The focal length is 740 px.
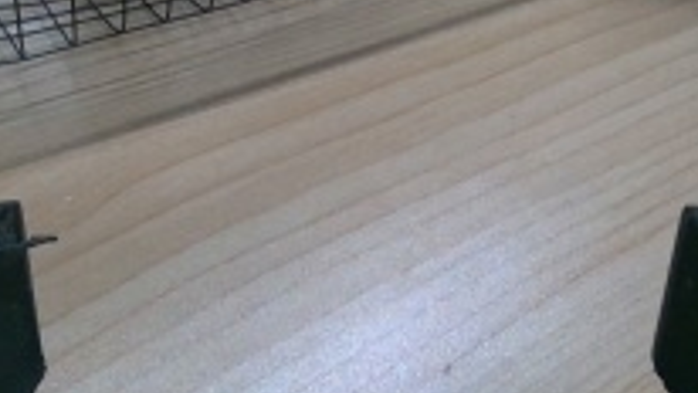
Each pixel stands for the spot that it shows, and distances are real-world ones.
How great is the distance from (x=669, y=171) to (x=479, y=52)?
0.06 metres

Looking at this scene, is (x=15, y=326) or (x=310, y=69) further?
(x=310, y=69)

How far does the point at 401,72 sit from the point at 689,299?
134 mm

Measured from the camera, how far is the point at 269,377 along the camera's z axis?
14.8 centimetres

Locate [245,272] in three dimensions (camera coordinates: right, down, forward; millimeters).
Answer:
(-23, 17, 163)

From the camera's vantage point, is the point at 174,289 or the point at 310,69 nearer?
the point at 174,289

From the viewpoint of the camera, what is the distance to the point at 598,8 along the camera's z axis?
0.26 m

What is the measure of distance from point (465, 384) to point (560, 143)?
8.3 cm

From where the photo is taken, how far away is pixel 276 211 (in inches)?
6.91

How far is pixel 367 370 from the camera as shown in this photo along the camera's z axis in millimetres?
153

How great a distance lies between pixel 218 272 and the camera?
0.16 m

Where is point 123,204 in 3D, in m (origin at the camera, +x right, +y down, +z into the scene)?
(-0.053, 0.002, 0.169)

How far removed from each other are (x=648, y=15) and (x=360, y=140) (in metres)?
0.12

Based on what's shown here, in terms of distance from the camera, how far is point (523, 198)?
7.61 inches

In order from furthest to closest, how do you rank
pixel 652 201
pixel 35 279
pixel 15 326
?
pixel 652 201 > pixel 35 279 > pixel 15 326

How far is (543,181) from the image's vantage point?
19.9 centimetres

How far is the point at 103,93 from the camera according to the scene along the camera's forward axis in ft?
0.62

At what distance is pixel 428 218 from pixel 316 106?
1.77 inches

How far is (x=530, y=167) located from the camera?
0.20 m

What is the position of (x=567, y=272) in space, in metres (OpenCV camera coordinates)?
(0.052, 0.019, 0.180)

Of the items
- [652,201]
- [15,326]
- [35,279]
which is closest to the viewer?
[15,326]

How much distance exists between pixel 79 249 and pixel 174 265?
2.1cm
